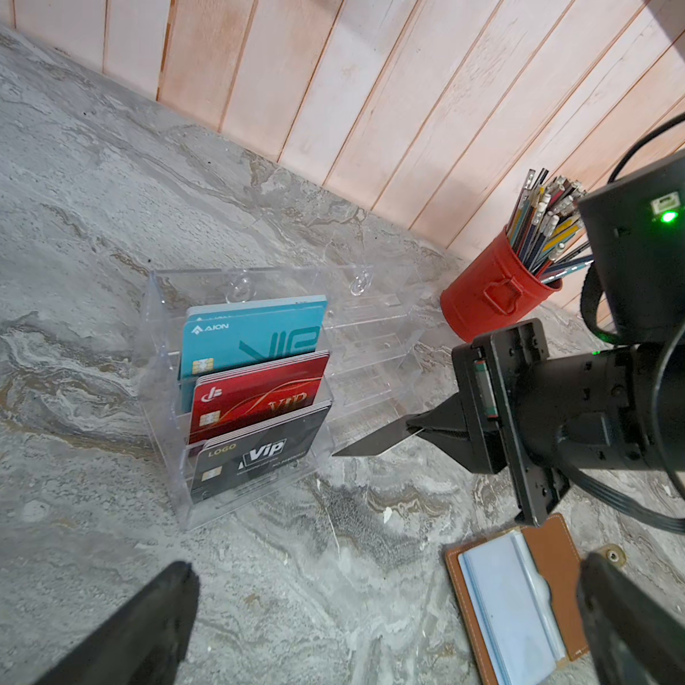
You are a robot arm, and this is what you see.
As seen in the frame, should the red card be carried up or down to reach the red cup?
up
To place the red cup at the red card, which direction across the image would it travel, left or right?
left
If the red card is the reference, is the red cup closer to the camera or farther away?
farther
